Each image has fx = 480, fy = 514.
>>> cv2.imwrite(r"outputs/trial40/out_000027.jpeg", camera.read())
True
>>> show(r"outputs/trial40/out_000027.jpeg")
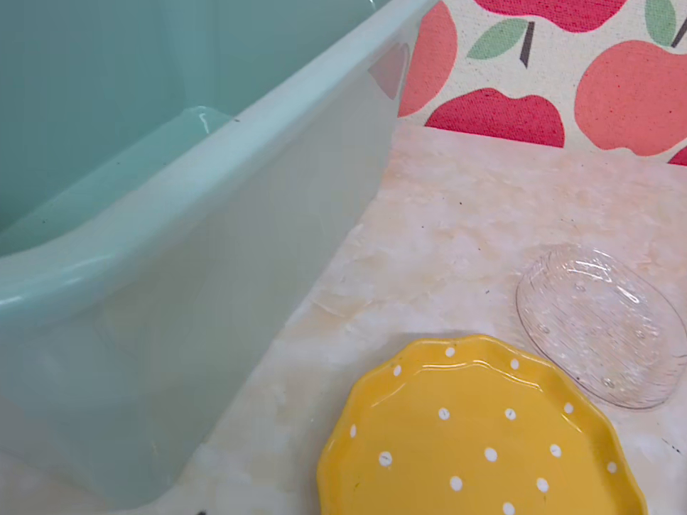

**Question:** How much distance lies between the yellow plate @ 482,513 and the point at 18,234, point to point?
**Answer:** ~36.3 cm

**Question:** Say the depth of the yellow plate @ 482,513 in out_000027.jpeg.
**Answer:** ~26.6 cm

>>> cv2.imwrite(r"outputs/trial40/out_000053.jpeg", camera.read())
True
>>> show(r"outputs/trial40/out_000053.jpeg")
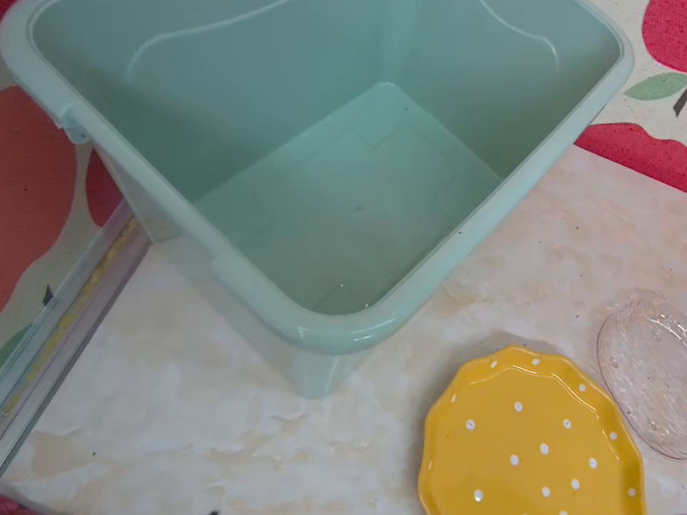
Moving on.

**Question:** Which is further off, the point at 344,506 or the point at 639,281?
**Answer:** the point at 639,281

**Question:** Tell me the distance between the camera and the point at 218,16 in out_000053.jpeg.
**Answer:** ~36.8 cm

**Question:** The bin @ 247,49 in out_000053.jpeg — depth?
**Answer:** ~40.2 cm

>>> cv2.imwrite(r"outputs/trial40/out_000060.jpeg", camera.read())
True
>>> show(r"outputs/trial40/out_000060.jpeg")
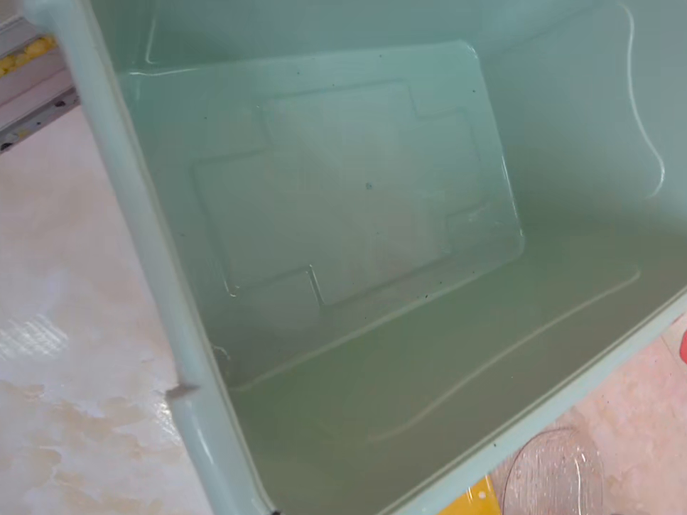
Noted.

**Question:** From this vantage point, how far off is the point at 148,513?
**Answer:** ~31.9 cm

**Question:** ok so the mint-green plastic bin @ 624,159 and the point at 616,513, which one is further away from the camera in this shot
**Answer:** the point at 616,513

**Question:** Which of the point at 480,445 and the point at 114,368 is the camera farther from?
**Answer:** the point at 114,368

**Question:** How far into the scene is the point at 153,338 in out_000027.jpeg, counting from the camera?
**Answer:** ~19.6 cm

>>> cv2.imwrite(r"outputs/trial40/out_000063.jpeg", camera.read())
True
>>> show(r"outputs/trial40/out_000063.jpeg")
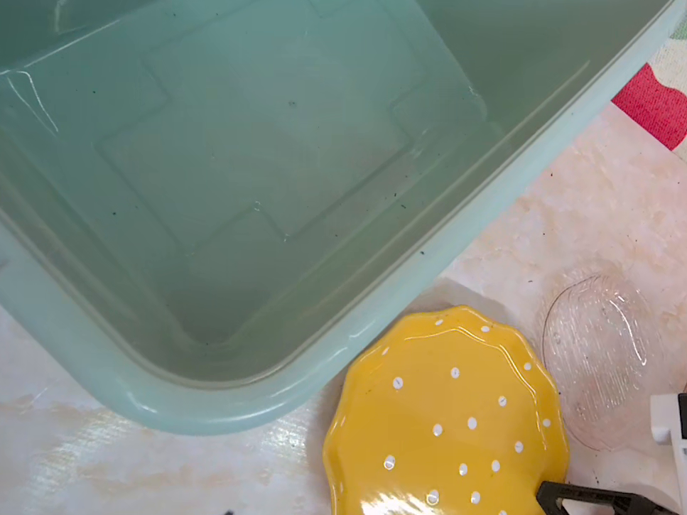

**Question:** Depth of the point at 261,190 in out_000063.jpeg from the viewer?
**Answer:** ~36.2 cm

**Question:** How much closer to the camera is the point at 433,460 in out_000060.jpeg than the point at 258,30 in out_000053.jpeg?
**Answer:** 21.1 cm

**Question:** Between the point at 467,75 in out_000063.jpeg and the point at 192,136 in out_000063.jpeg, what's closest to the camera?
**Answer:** the point at 192,136 in out_000063.jpeg

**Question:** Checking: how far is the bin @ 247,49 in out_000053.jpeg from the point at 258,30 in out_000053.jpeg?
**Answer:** ~1.6 cm

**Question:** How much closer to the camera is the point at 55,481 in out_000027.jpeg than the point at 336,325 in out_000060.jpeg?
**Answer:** 8.8 cm

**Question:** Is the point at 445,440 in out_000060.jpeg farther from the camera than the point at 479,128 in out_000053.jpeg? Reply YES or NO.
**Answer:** NO

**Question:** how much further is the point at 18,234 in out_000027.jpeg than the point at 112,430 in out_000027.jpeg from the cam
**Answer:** ~18.0 cm

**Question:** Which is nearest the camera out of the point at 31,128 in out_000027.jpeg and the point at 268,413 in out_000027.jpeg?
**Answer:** the point at 268,413 in out_000027.jpeg

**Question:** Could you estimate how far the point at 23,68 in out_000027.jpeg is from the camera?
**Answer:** ~36.6 cm

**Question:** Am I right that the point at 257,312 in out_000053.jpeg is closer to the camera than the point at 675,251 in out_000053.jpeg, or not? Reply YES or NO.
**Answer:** YES

